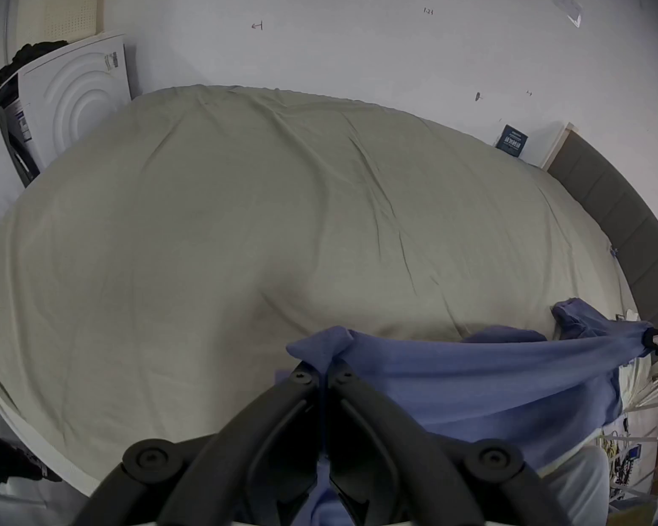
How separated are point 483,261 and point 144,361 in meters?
0.471

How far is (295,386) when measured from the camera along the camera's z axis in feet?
0.275

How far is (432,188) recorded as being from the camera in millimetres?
442

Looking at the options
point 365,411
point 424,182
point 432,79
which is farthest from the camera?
point 432,79

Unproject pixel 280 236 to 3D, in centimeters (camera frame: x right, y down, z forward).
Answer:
(-6.1, -3.3, 29.7)

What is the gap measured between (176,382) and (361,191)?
0.365 m

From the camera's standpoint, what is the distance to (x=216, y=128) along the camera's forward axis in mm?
457

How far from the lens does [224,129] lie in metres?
0.455

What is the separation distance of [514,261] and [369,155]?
1.186 ft

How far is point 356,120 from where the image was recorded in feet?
2.012

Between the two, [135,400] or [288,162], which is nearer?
[135,400]

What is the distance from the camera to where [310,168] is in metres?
0.398

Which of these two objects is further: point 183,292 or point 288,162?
point 288,162

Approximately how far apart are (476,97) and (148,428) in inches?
54.64

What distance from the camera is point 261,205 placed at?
12.76 inches

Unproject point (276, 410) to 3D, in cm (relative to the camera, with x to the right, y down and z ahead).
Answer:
(-1.7, 4.8, 6.8)

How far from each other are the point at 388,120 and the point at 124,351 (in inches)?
33.87

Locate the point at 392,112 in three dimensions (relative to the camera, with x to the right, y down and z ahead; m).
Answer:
(0.245, -0.563, 0.772)

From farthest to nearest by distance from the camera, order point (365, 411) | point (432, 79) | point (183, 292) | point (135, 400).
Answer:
point (432, 79), point (183, 292), point (135, 400), point (365, 411)

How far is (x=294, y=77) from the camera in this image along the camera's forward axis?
79.0 centimetres

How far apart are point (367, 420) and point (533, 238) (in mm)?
604

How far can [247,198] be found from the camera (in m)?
0.328

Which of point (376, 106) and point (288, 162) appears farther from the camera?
point (376, 106)
